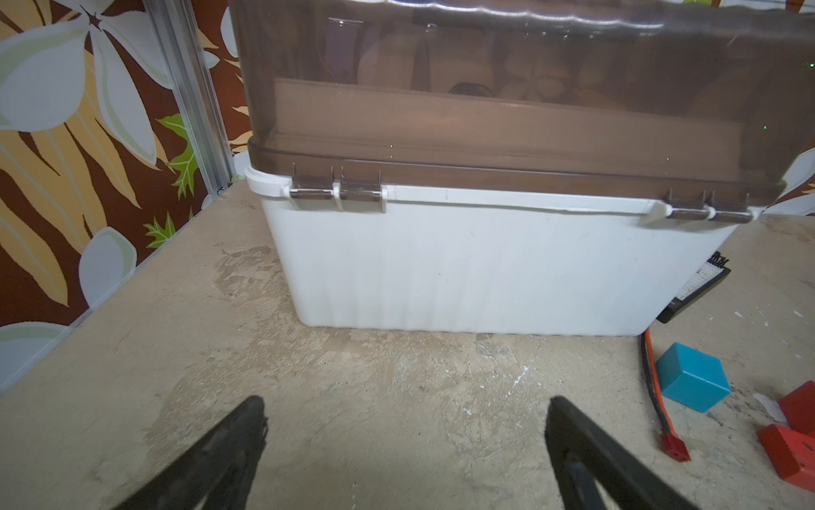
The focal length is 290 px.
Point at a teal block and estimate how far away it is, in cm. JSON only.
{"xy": [694, 385], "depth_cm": 20.7}
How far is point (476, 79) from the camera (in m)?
0.14
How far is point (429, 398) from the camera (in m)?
0.21
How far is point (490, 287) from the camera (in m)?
0.21
